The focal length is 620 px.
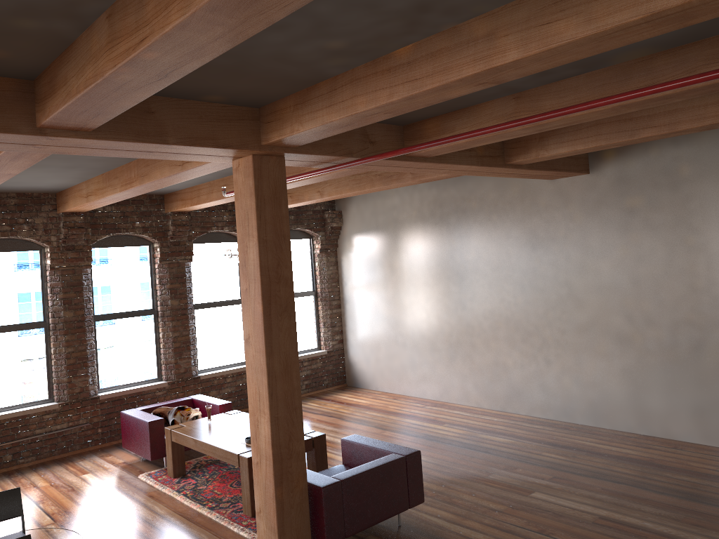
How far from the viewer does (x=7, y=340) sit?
7784mm

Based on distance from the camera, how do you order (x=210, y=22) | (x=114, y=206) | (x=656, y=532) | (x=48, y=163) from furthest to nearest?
(x=114, y=206) → (x=48, y=163) → (x=656, y=532) → (x=210, y=22)

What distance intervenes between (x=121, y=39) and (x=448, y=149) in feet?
10.5

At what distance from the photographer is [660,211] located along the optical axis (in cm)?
694

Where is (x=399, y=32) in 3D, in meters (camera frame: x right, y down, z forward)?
(0.20, -1.05, 3.13)

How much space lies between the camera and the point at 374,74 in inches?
139

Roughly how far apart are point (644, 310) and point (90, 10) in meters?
6.53

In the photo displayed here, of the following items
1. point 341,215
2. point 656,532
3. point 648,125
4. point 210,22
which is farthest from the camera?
point 341,215

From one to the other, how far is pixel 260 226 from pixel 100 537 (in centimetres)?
323

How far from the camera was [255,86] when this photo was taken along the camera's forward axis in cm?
390

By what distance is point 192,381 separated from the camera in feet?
30.2

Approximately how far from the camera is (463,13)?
9.63 ft

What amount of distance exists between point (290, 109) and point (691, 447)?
5.62 meters

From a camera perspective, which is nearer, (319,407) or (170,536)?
(170,536)

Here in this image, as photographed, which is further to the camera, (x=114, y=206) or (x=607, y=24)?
(x=114, y=206)

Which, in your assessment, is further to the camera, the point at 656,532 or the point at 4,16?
the point at 656,532

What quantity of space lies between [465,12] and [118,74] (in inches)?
62.6

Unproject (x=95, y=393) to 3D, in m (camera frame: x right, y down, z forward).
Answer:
(-3.54, 2.05, 8.33)

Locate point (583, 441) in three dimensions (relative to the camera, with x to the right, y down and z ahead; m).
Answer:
(2.54, 2.29, 7.07)

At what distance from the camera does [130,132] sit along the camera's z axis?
381 centimetres

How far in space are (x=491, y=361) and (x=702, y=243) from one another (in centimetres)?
324

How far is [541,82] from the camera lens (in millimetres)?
4290

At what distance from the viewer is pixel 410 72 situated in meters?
3.32
